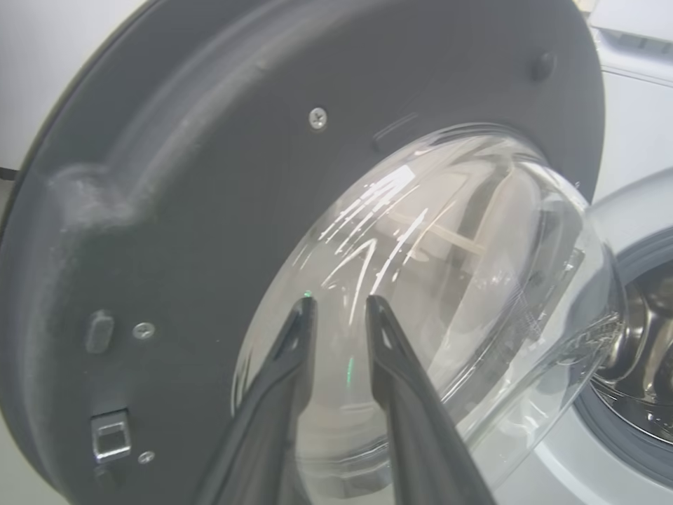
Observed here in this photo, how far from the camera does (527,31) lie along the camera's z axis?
15.4 cm

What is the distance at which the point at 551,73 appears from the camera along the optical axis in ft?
0.58

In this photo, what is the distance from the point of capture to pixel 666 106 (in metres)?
0.32

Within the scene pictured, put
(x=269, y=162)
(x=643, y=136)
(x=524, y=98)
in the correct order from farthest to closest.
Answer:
(x=643, y=136) → (x=524, y=98) → (x=269, y=162)

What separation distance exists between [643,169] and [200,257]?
1.423 ft

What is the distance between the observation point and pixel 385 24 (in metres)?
0.12

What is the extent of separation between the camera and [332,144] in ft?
0.42

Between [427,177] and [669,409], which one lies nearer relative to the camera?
[427,177]

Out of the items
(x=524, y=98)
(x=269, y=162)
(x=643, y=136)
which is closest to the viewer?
(x=269, y=162)

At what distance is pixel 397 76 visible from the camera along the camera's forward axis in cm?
13.1

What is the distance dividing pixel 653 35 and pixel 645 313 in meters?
0.31

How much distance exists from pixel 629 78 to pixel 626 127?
0.159 ft

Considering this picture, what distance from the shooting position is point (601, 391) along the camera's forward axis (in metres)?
0.43

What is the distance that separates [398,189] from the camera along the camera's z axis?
15.1 cm

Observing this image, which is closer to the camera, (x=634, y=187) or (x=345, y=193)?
(x=345, y=193)

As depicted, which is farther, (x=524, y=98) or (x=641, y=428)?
(x=641, y=428)

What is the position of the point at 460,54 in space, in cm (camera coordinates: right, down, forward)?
(5.1, -8.3, 14.1)

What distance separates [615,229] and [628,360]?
0.18 metres

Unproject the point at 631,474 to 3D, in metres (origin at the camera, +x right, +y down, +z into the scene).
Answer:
(0.367, 0.277, 0.410)

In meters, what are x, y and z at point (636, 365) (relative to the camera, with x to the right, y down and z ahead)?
(0.372, 0.141, 0.411)

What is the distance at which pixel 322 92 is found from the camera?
0.386 ft

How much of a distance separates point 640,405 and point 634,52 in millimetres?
411

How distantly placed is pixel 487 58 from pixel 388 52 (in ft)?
0.19
